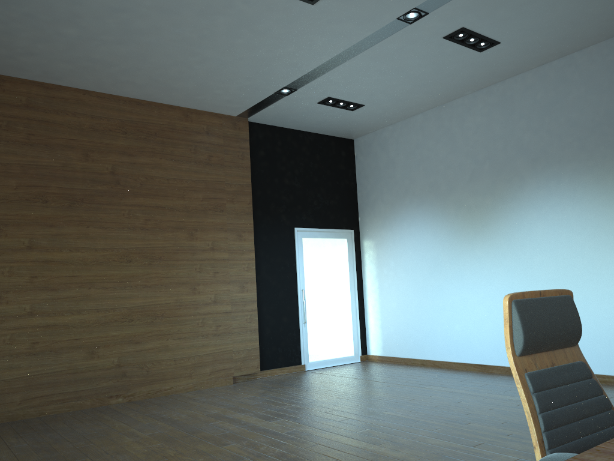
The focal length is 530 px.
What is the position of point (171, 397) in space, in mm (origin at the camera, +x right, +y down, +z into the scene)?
(-1643, 1716, 6427)

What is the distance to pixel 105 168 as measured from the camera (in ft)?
20.9

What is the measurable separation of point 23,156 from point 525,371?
19.1 ft

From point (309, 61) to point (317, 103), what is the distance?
131 centimetres

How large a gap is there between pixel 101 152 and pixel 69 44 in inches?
56.5

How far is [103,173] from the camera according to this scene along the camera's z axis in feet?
20.9

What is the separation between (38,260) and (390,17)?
176 inches

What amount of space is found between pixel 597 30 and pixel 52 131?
237 inches

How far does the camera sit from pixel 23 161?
584cm

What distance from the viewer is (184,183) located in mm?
6980

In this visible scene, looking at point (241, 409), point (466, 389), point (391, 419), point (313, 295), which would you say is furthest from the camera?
point (313, 295)

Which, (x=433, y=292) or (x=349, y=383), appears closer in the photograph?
(x=349, y=383)

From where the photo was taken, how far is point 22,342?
5681 mm

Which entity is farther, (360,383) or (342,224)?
(342,224)

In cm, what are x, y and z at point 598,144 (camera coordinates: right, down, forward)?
(320, -121, 583)

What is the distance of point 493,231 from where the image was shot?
22.5 ft

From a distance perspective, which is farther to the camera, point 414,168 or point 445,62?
point 414,168

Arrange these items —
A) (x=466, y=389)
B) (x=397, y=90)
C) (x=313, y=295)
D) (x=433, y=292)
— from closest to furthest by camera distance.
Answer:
(x=466, y=389), (x=397, y=90), (x=433, y=292), (x=313, y=295)

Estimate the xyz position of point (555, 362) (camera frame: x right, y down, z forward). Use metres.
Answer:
(0.85, 0.37, 1.83)

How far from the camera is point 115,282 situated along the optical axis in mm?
6323

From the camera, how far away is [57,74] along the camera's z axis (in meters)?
5.86

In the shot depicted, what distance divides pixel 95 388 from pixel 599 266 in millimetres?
5804

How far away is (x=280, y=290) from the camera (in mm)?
7843
